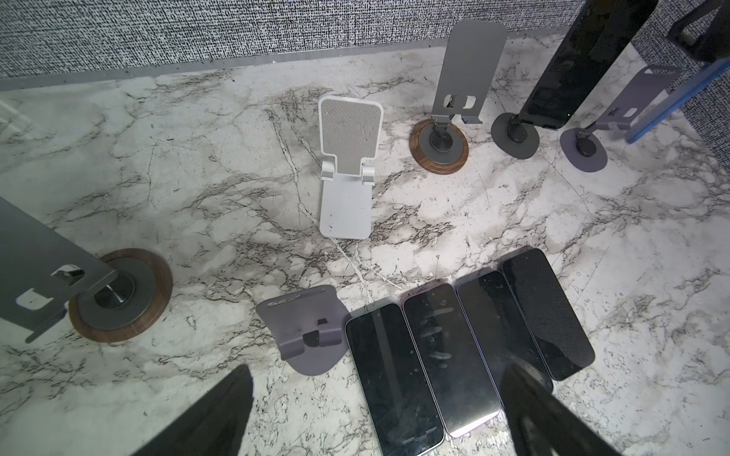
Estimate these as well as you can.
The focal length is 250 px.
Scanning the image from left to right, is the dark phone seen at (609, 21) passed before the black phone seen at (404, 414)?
no
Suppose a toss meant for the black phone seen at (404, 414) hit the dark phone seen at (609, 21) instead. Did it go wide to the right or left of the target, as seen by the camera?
right
